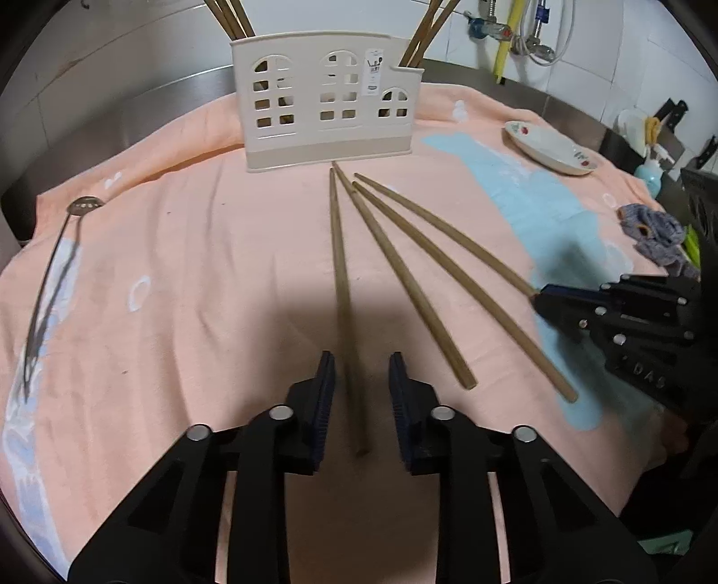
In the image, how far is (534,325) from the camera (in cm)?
15.0

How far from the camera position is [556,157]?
365 mm

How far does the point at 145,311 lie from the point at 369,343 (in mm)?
143

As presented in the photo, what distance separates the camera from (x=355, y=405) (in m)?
0.117

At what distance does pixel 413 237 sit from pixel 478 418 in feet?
0.416

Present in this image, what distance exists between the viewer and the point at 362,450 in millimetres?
105

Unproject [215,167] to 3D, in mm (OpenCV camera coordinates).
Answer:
(-164, -137, 256)

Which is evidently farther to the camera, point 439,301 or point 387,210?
point 387,210

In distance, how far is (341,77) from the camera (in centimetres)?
20.0

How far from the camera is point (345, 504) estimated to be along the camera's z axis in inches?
3.49

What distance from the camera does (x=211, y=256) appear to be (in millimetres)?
170

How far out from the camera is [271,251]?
0.578 ft

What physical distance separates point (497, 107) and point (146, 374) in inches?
23.35

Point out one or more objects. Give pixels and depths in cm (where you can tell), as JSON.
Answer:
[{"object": "towel", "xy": [202, 251], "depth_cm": 17.3}, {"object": "metal spoon", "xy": [85, 205]}, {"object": "holder", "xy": [327, 112], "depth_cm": 22.6}]

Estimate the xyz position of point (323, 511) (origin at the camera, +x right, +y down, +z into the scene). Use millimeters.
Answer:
(-16, 90, 86)

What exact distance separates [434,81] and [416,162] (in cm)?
20.7

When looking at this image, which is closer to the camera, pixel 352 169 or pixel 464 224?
pixel 464 224

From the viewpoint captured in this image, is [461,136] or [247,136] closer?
[247,136]
